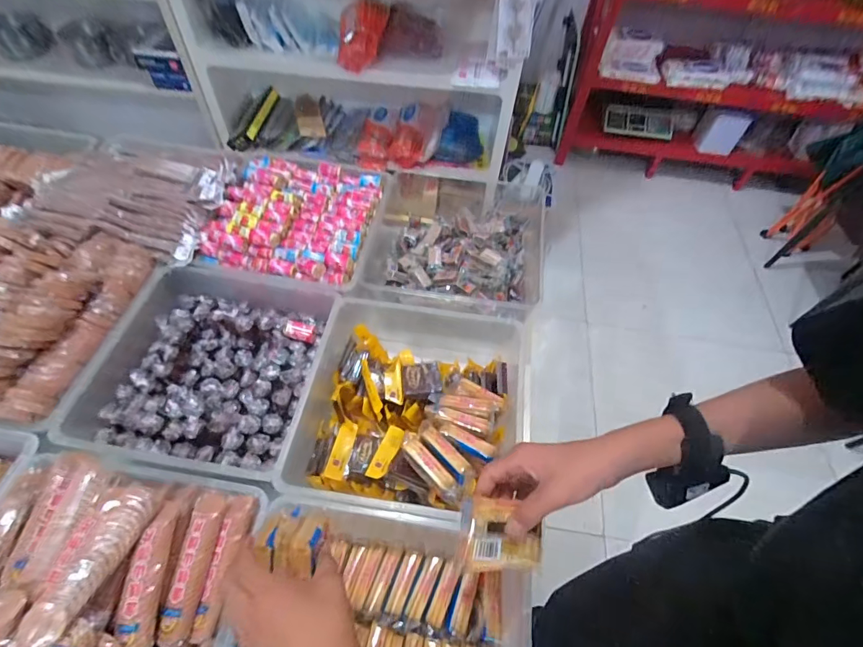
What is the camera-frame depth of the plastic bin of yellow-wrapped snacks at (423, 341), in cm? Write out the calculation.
Opposite edges: (303, 393), (530, 431)
Physical size parallel to the image plane: about 34.1 cm
Size in the image = sqrt((530 - 303)^2 + (431 - 393)^2) = 230 px
Focal length: about 430 px
Depth = focal length * physical size / size in the image = 430 * 34.1 / 230 = 63.8 cm
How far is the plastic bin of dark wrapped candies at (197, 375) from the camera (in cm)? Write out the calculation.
Opposite edges: (95, 356), (302, 406)
Physical size parallel to the image plane: about 30.3 cm
Size in the image = sqrt((302 - 95)^2 + (406 - 356)^2) = 213 px
Depth = focal length * physical size / size in the image = 430 * 30.3 / 213 = 61.2 cm
